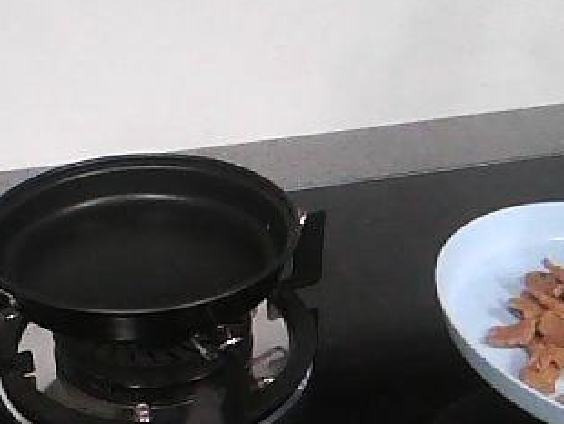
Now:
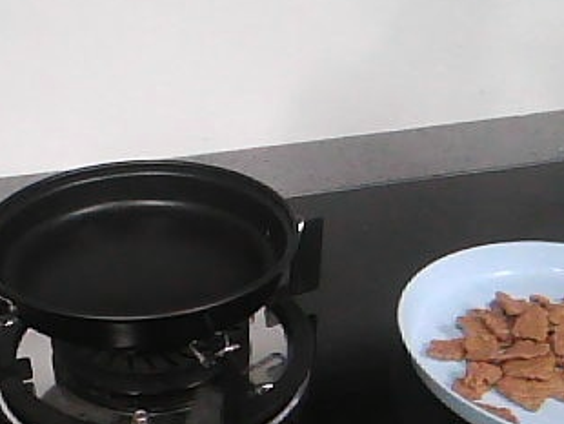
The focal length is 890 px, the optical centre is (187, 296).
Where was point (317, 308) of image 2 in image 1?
[318, 302]
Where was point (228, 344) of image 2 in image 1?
[230, 337]
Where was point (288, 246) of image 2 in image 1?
[289, 239]
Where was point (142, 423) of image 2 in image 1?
[144, 416]
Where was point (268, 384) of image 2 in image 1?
[269, 378]
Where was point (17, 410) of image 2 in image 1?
[19, 403]
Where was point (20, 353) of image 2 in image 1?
[22, 347]
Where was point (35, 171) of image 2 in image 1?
[36, 165]
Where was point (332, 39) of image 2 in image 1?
[333, 32]
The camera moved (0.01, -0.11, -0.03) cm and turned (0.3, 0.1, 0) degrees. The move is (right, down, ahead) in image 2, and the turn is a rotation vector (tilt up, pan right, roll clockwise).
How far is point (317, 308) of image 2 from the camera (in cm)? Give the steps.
Match in image 1: (318, 302)
Lens distortion: small
Without the rotation = (318, 302) rotated by (-0.3, -0.1, 0) degrees = (316, 307)
Shift in x = 316 − 317 = -1 px, too small to triangulate
Depth ≈ 54.5 cm
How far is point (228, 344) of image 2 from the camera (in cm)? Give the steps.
Match in image 1: (230, 337)
Lens distortion: small
Without the rotation = (230, 337) rotated by (-0.3, -0.1, 0) degrees = (228, 342)
Shift in y = 342 − 344 = -2 px, too small to triangulate
Depth ≈ 40.8 cm
